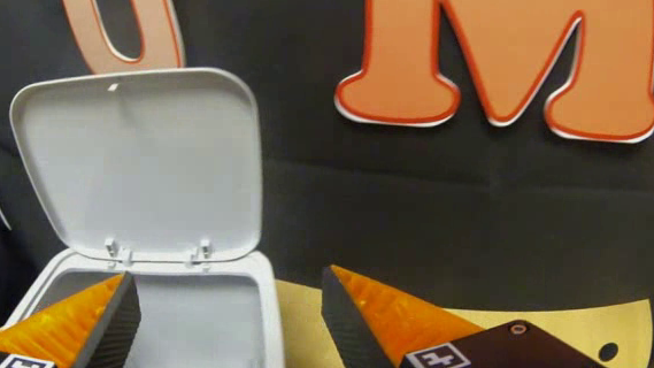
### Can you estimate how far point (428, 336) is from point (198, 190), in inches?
About 8.2 in apart.

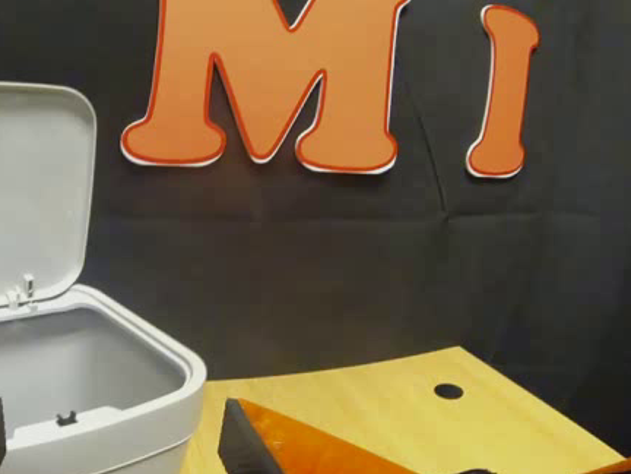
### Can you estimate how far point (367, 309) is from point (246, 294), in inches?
About 8.9 in apart.

